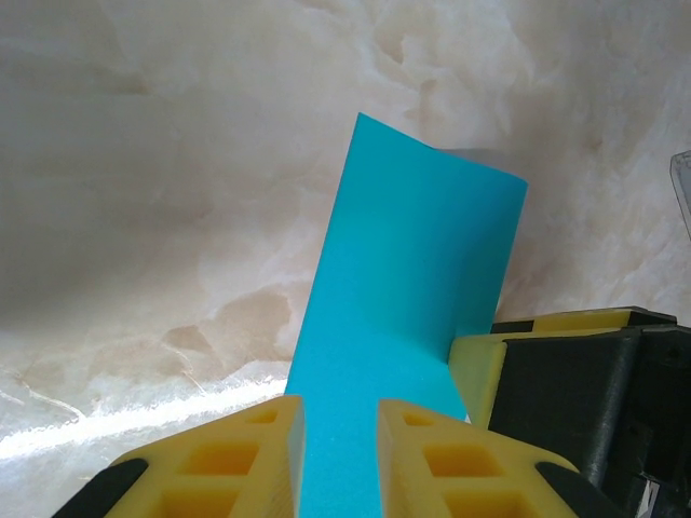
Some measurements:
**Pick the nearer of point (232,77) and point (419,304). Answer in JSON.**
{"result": "point (232,77)"}

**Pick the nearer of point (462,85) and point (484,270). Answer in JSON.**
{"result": "point (462,85)"}

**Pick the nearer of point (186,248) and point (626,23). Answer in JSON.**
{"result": "point (186,248)"}

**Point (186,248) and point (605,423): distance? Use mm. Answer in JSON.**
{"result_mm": 132}

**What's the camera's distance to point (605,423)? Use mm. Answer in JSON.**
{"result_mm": 124}

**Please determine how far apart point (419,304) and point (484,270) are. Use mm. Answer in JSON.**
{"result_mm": 38}

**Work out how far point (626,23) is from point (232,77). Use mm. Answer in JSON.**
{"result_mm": 226}

